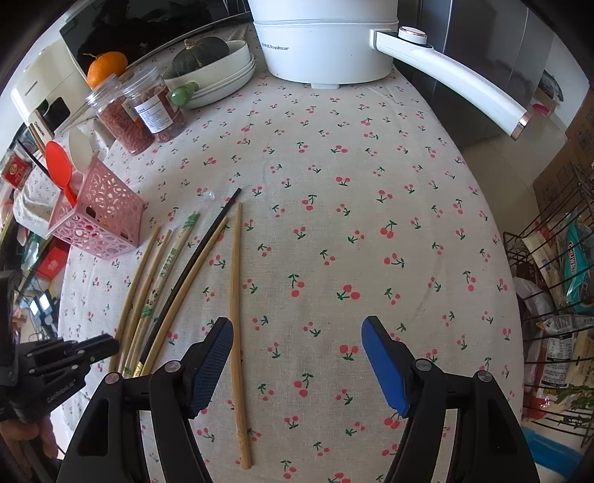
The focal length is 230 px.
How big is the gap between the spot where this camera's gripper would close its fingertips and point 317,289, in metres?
0.05

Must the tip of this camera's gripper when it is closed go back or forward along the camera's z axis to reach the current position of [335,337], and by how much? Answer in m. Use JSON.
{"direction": "forward", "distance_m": 0.030}

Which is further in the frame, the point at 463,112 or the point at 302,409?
the point at 463,112

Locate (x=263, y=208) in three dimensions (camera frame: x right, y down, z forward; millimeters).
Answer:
(-33, -49, 206)

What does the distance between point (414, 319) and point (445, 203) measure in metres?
0.12

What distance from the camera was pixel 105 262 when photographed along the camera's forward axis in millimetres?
214

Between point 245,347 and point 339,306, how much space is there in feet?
0.26

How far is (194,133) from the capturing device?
264mm

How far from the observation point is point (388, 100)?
9.73 inches

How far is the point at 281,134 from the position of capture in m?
0.24

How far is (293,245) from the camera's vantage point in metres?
0.19

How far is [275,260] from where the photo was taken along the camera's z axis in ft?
0.61

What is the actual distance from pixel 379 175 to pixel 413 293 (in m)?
0.12

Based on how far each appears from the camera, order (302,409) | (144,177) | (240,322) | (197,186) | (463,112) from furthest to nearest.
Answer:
1. (463,112)
2. (144,177)
3. (197,186)
4. (240,322)
5. (302,409)

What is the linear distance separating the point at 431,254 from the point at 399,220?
0.04 metres

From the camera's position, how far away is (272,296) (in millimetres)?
176

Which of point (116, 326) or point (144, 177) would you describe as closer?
point (116, 326)

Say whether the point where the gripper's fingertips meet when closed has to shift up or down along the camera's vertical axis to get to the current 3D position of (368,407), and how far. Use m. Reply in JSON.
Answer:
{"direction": "down", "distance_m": 0.070}

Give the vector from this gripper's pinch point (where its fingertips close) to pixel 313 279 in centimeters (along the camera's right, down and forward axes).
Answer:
(1.0, -2.3, 4.8)

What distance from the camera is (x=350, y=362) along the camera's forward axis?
0.495 feet

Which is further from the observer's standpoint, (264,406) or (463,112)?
(463,112)

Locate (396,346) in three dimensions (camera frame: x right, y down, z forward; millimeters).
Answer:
(42, 36, 87)

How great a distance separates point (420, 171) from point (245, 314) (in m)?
0.22

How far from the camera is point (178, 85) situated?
22.2 cm

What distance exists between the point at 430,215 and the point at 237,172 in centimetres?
20.0

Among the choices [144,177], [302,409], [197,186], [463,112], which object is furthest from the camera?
[463,112]

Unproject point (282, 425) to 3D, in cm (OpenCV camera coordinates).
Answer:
(-1.2, 12.2, 13.9)
